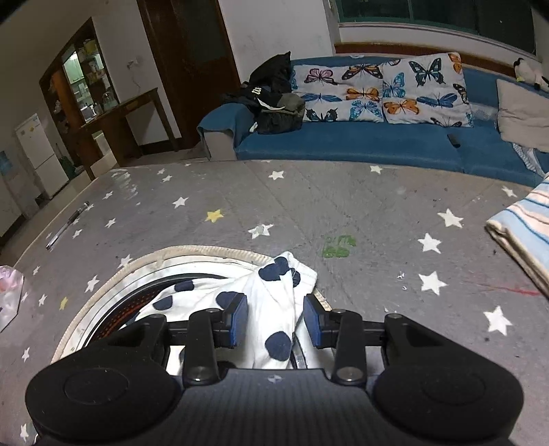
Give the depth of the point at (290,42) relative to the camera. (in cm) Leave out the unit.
146.1

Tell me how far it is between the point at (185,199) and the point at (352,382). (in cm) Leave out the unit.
35.9

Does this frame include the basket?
no

